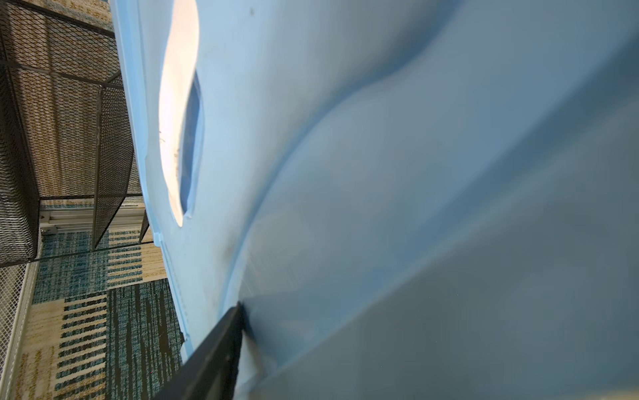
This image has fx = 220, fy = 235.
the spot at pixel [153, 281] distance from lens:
517 mm
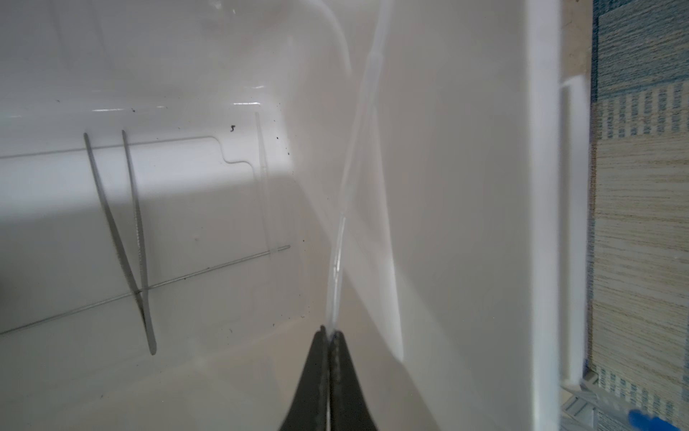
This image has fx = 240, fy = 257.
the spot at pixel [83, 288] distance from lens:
157 mm
